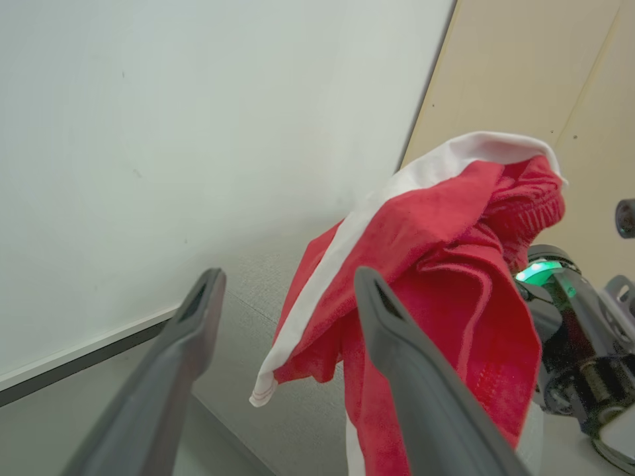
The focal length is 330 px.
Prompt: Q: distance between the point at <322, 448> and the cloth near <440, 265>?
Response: 37.7 cm

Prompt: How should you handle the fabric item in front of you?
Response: Pinch a fold of it gently and lift slowly so that it doesn't snag on anything nearby.

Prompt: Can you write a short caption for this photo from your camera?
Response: A crumpled red garment with white trim hangs in front of a robot's gripper, with machinery off to the right.

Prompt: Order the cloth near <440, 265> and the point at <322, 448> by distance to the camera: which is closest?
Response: the cloth near <440, 265>

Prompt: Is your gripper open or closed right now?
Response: My gripper is open, with a clear gap between its two fingers.

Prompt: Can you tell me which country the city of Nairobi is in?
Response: Nairobi is in Kenya.

